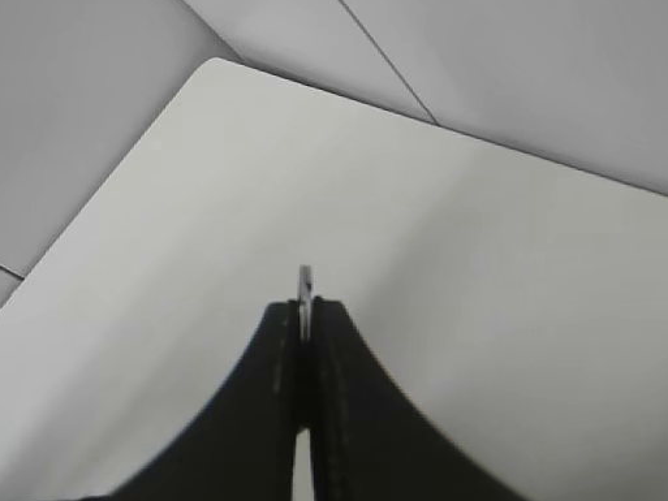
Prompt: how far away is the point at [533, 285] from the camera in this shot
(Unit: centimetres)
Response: 31.3 centimetres.

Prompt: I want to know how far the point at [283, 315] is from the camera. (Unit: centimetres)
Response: 10.9 centimetres.

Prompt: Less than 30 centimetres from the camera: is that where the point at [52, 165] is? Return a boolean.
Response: False

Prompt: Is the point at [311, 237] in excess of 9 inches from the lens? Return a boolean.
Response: True

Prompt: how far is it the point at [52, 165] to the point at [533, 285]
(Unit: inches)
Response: 22.3 inches.

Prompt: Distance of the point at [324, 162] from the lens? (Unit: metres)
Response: 0.473 metres.

